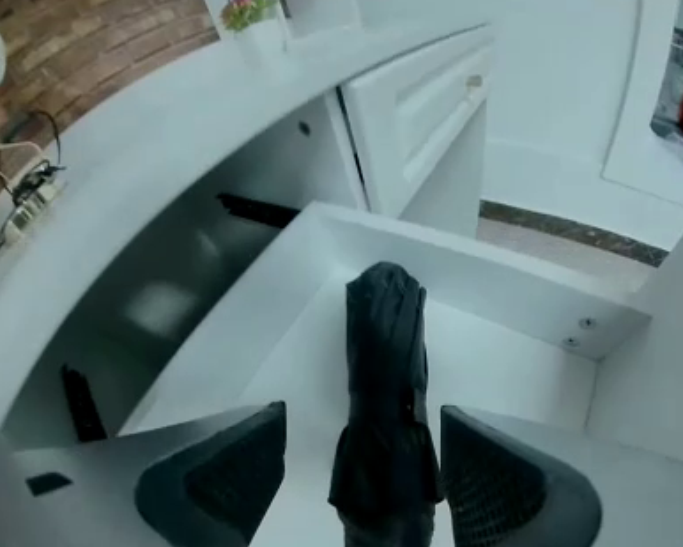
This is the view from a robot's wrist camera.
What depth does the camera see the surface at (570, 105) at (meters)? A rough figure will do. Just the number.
0.55

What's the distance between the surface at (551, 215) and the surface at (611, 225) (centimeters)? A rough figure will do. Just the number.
24

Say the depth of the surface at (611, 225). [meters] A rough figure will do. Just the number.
0.70

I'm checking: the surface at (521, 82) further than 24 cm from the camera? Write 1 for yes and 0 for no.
1

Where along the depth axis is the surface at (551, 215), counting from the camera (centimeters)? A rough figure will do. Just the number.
84

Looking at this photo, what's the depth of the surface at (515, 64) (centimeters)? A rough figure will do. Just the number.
56

